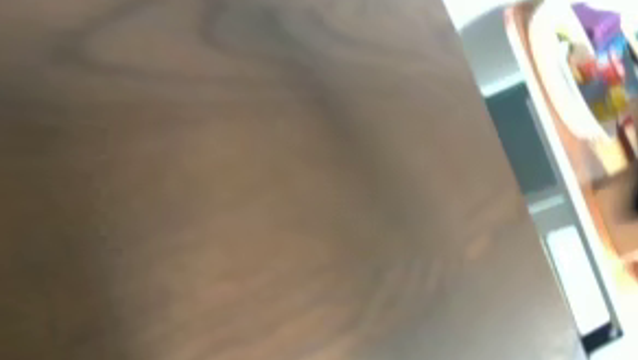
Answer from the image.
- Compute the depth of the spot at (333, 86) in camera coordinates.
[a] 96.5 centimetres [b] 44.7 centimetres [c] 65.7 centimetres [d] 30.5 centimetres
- c
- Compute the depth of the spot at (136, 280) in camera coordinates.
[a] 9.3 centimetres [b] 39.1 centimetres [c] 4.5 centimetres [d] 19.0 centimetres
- b
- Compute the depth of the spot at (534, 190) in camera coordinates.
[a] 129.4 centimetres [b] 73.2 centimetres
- a
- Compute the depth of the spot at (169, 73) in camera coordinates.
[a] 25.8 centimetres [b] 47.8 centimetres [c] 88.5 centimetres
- b
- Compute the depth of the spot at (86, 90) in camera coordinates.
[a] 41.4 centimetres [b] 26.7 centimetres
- a
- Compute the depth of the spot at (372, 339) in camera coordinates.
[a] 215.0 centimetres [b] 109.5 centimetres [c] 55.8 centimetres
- c
